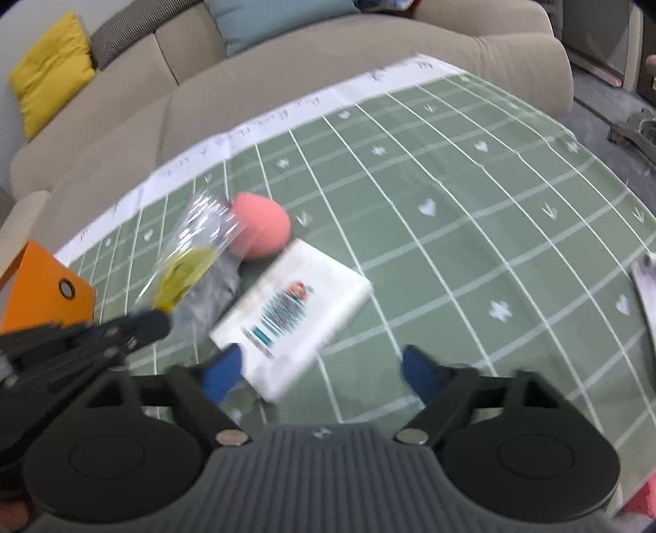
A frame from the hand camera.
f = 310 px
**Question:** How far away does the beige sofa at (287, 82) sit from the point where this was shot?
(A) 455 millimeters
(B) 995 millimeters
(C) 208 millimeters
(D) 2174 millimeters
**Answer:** (A) 455 millimeters

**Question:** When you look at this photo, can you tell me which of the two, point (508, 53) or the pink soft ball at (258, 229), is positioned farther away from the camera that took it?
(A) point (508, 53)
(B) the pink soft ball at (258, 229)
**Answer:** (A) point (508, 53)

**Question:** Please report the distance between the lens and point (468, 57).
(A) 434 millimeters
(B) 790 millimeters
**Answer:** (A) 434 millimeters

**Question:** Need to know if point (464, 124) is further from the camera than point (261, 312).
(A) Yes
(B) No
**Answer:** (A) Yes

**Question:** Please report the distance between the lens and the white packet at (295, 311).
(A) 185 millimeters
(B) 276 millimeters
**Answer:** (A) 185 millimeters

